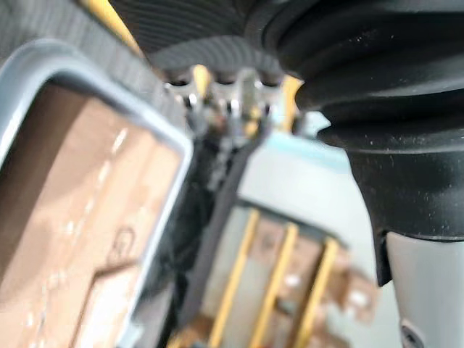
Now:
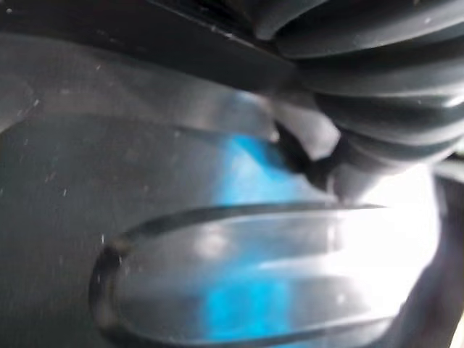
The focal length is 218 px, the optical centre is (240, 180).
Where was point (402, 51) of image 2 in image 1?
on the gripper
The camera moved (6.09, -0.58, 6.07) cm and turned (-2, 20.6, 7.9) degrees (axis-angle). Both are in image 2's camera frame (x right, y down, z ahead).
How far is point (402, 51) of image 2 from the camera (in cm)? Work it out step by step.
In image 1: it moves with the camera, so can't triangulate
Estimated depth: about 4.6 cm
